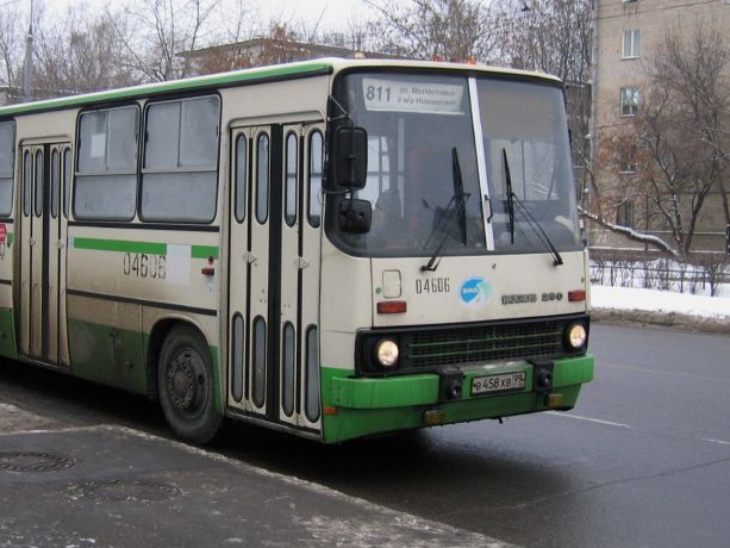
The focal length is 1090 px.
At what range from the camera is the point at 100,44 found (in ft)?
154

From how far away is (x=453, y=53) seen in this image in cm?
3199

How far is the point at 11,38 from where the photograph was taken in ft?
173

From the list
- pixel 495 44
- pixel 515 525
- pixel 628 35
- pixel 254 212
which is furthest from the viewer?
pixel 628 35

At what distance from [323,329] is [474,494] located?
1.50 m

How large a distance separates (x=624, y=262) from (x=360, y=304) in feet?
74.2

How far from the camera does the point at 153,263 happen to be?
8.87 meters

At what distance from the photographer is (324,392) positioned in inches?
282

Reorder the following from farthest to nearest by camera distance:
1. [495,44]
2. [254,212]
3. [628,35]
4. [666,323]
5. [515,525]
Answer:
[628,35] → [495,44] → [666,323] → [254,212] → [515,525]

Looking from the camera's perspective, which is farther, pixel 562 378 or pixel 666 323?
pixel 666 323

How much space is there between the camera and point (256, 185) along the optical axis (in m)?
7.85

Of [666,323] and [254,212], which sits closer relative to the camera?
[254,212]

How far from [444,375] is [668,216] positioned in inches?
1337

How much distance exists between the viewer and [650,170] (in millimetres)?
41733

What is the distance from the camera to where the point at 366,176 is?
6.98 m

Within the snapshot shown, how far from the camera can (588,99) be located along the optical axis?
5815 centimetres

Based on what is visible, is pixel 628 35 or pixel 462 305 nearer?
pixel 462 305

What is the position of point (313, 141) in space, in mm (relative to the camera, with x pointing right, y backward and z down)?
(-348, -7406, -901)

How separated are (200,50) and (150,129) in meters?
29.0

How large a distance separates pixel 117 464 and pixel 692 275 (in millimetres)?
19991

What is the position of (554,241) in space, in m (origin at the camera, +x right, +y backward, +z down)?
(1.36, -8.04, -0.24)

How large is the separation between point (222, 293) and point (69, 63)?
140 ft

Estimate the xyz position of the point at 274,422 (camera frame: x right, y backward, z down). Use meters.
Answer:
(-0.63, -7.61, 1.03)
